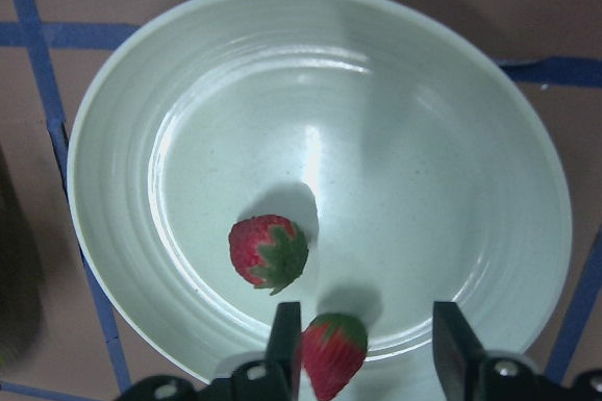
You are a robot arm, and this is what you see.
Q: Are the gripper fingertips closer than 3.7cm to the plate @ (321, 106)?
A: no
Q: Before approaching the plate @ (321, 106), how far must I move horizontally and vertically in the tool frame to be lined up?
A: 1.7cm left; 7.1cm up
